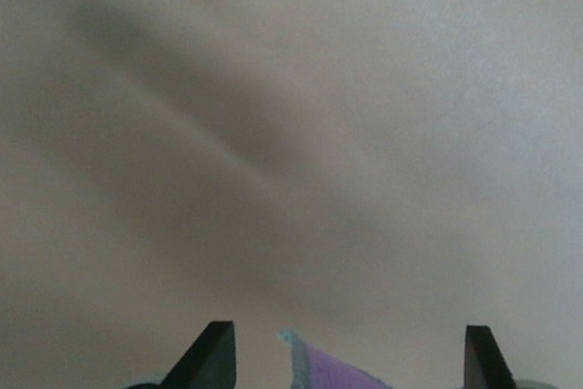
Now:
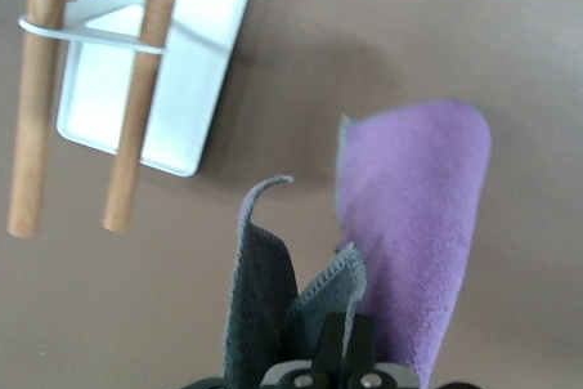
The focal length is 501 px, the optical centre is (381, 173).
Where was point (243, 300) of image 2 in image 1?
moved
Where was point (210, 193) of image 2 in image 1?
out of view
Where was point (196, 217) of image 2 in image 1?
out of view
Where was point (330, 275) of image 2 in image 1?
moved
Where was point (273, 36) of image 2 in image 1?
out of view
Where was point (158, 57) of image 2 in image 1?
out of view
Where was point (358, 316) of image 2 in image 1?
on the gripper
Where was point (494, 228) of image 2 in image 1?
[254, 160]
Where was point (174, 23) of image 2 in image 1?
out of view
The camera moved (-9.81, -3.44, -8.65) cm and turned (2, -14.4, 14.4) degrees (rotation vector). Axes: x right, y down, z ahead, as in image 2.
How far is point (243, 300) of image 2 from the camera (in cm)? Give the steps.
Same point in image 1: it moved, so can't triangulate
Depth ≈ 17.1 cm
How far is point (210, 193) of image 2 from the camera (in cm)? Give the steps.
Same point in image 1: out of view, so can't triangulate
Depth ≈ 41.1 cm
